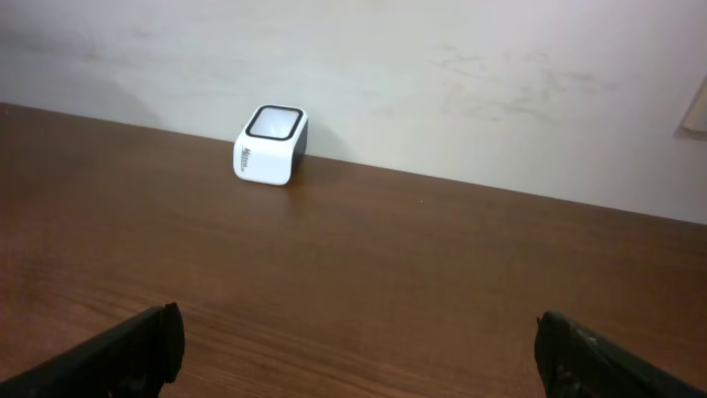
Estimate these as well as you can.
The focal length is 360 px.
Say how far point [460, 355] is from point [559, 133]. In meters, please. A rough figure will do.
About 0.41 m, straight-line.
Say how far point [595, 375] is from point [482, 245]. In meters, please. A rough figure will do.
About 0.41 m, straight-line.
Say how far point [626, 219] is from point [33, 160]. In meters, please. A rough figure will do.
About 0.93 m, straight-line.
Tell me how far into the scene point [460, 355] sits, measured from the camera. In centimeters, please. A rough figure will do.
I'd estimate 30 cm.
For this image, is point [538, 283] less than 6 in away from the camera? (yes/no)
No.
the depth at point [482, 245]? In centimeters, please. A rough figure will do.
It's about 46 cm away.
